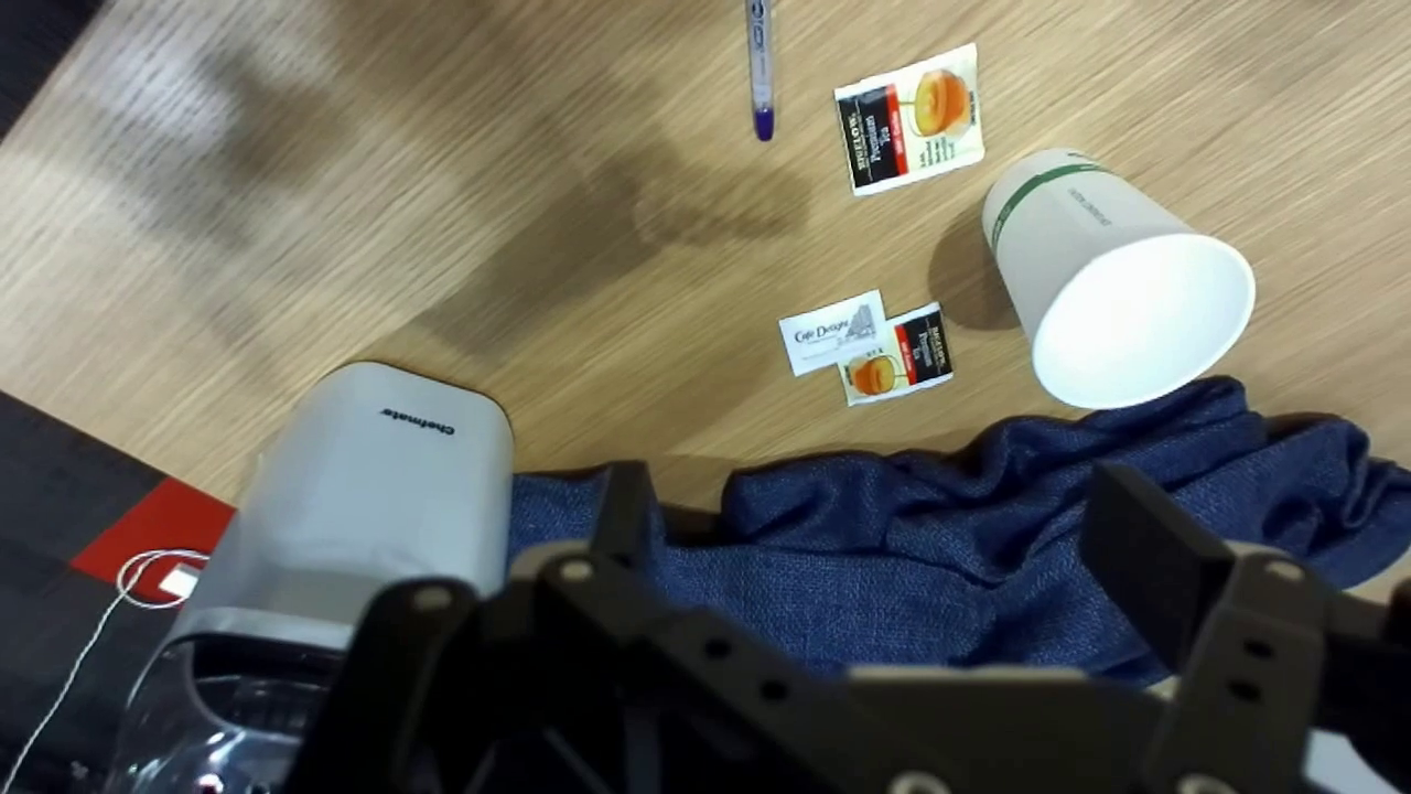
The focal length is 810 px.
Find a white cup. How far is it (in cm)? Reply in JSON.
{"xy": [1113, 276], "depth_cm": 31.6}
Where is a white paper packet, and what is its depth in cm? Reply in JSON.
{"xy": [828, 335], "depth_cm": 44.8}
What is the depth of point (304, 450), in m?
0.388
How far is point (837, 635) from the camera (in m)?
0.523
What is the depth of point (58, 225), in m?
0.376
